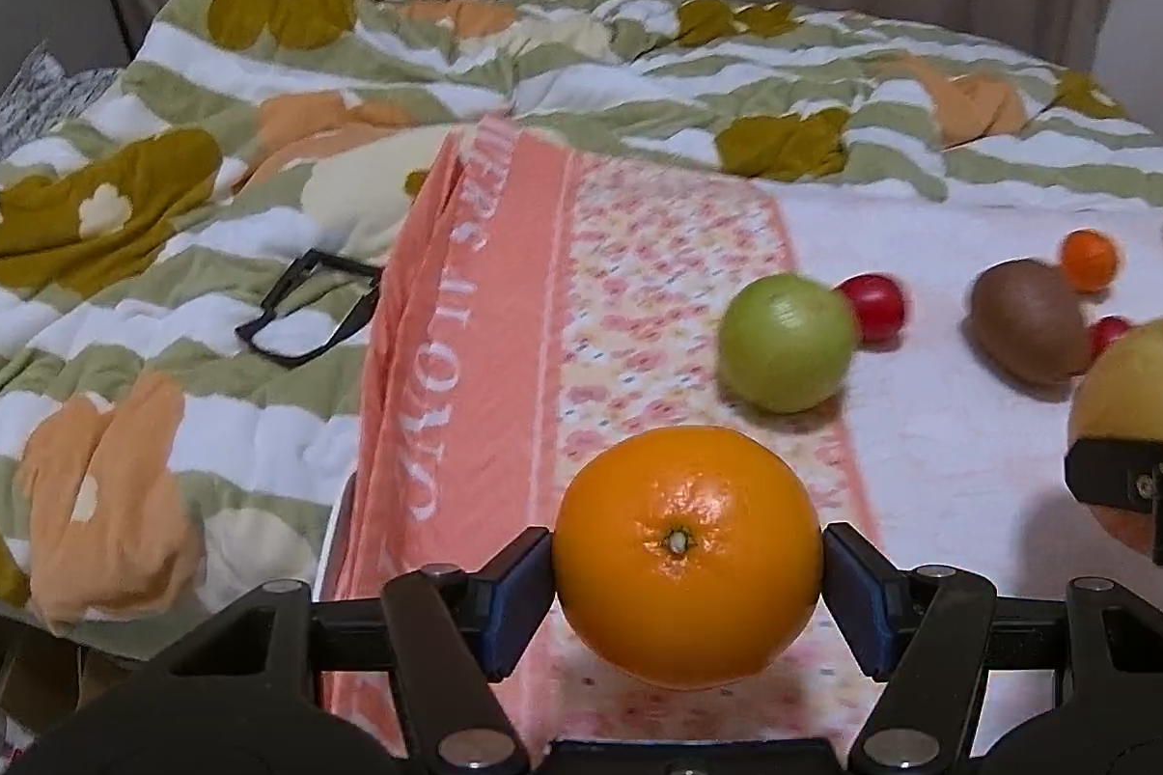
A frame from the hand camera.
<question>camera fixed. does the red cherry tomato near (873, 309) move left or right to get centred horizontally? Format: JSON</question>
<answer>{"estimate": "left"}</answer>
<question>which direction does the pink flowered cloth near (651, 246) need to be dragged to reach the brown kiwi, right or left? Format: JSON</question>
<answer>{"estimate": "right"}</answer>
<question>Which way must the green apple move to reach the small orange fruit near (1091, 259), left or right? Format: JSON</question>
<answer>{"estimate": "right"}</answer>
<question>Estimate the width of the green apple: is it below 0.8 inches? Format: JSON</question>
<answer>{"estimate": false}</answer>
